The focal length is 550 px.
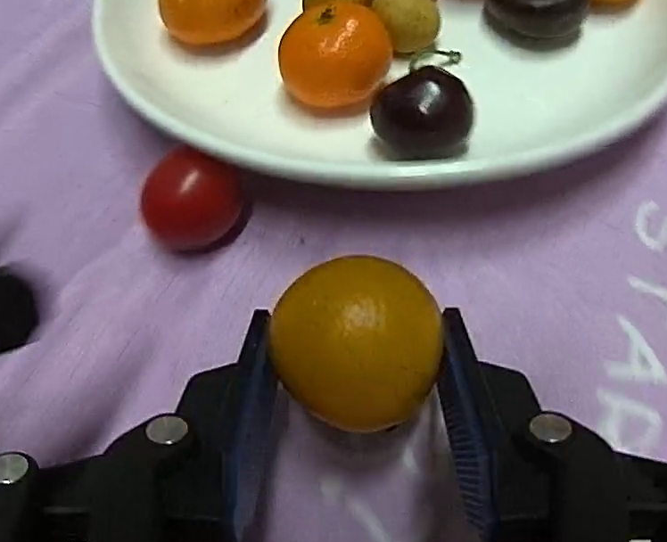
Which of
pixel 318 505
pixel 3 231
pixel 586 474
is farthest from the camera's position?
pixel 3 231

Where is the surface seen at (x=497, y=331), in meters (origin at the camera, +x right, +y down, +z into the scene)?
(0.045, 0.018, 0.148)

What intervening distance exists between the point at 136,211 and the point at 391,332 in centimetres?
11.6

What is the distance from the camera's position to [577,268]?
0.500 ft

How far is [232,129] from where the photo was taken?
0.594 feet

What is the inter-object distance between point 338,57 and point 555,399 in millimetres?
120

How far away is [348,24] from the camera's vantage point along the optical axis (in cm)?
16.0

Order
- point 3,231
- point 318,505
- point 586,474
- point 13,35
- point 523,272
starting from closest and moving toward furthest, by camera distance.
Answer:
point 586,474, point 318,505, point 523,272, point 3,231, point 13,35

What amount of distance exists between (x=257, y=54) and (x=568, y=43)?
0.401 feet

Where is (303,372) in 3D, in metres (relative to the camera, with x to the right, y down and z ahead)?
(-0.006, 0.019, 0.104)

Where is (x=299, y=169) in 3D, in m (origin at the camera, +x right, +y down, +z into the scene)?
(-0.009, -0.026, 0.138)

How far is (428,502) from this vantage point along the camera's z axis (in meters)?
0.13

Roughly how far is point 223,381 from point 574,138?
0.343 feet

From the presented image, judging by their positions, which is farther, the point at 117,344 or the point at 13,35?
the point at 13,35

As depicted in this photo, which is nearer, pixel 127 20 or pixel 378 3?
pixel 378 3

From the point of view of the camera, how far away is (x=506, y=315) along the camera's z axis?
0.490 feet

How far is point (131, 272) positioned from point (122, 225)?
20mm

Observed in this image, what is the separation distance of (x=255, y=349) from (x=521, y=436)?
5.4cm

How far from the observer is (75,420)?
148 mm

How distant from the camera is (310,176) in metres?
0.14

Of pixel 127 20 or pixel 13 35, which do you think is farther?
pixel 13 35

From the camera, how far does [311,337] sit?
0.337 feet

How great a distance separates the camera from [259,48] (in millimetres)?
201
